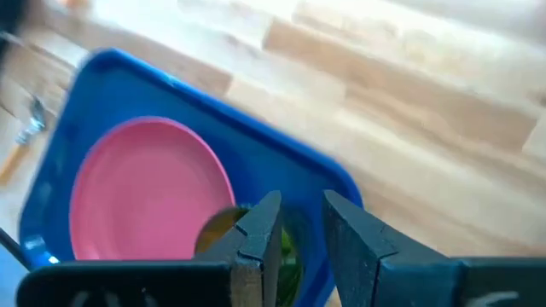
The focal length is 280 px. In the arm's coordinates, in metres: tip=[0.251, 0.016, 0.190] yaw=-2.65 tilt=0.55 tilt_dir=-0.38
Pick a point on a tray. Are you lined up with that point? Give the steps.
Tray: at (124, 89)
Going straight down, the gripper lands at: (357, 180)
Offset right in the picture: about -0.331 m
Offset up in the picture: about 0.129 m
Picture right, in the arm's axes = (cos(yaw), sin(yaw)) = (cos(-2.65), sin(-2.65)) = (-0.882, -0.472)
Picture up, in the arm's axes = (-sin(yaw), cos(yaw)) = (0.472, -0.882)
Move = offset right * picture right + offset up * picture up = -0.331 * (-0.882, -0.472) + 0.129 * (0.472, -0.882) = (0.353, 0.042) m
Target = tip + move = (0.251, 0.016) + (0.353, 0.042) = (0.604, 0.058) m
Distance to move = sqrt(0.353^2 + 0.042^2) = 0.355 m
Lined up (within 0.02 m)? 0.355 >= 0.02, so no
